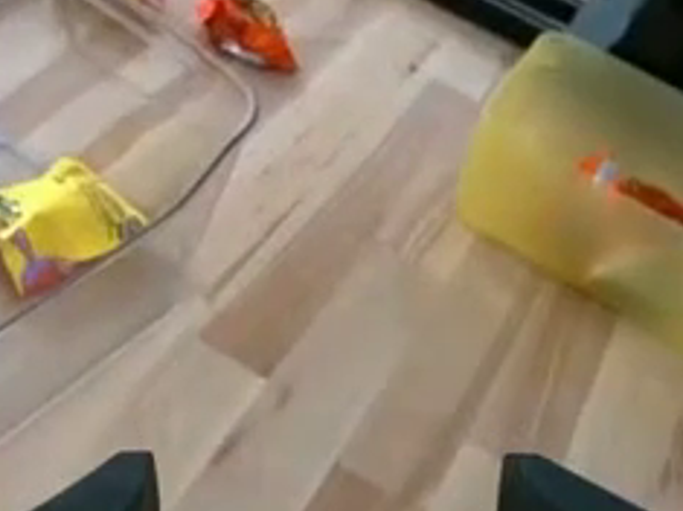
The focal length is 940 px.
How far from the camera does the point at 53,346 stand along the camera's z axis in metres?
0.397

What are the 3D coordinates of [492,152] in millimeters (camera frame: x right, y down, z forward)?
(78, -53, 512)

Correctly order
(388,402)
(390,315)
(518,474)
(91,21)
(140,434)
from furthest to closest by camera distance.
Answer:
(91,21), (390,315), (388,402), (140,434), (518,474)

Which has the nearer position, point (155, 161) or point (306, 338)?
point (306, 338)

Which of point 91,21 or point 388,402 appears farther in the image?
point 91,21

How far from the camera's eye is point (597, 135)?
1.718 feet

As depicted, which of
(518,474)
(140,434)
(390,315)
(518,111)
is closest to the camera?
(518,474)

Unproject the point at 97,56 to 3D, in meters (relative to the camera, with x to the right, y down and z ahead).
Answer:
(-0.143, -0.115, 0.548)

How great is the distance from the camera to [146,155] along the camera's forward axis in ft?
1.649

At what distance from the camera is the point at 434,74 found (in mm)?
642

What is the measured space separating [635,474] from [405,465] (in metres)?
0.115

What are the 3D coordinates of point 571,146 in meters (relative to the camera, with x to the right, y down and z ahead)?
(0.117, -0.055, 0.509)

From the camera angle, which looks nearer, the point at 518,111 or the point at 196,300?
the point at 196,300

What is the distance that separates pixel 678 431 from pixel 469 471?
0.406ft

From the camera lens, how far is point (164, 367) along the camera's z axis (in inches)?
16.05

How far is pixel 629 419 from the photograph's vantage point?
0.472 m

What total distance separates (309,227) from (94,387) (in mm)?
157

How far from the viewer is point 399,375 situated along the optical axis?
44.7 centimetres

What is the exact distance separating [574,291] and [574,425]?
0.095 metres

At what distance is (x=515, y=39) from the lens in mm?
700

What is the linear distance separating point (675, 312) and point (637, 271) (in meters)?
0.030

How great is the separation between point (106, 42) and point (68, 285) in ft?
0.654

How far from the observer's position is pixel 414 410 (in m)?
0.433
